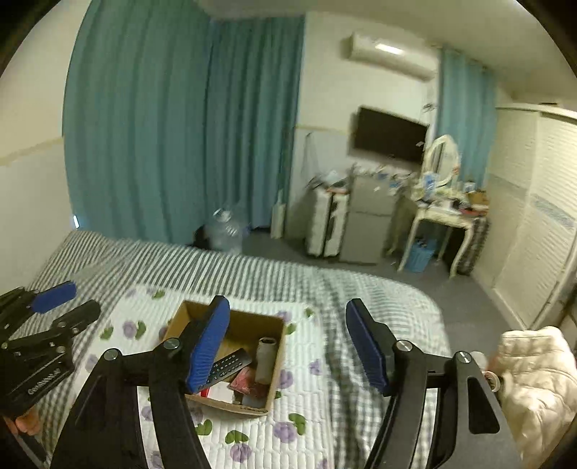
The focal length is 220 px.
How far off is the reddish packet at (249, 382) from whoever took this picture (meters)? 0.370 meters
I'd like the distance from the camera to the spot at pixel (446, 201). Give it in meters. 1.705 meters
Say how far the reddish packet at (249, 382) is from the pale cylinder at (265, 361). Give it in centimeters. 5.7 centimeters
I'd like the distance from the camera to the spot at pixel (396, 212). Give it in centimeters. 198.5 centimeters
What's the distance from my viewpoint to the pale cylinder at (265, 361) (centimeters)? 39.8 centimeters
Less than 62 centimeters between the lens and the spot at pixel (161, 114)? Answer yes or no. No
